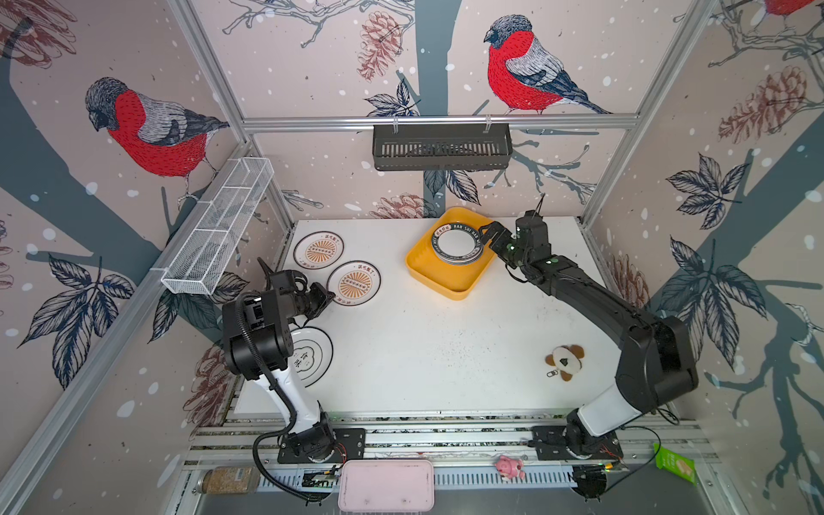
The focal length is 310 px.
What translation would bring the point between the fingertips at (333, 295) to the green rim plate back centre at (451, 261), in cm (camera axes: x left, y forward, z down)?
-38.6, 3.9, -11.0
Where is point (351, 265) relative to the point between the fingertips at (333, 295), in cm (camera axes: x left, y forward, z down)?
-4.2, 7.2, -9.5
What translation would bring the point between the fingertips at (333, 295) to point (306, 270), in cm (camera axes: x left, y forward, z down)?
11.1, 5.9, -7.8
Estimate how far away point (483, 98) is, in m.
0.921
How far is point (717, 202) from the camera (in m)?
0.691
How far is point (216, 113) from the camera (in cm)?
87.6
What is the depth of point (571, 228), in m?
1.208
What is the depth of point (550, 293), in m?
0.631
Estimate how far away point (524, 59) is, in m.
0.846
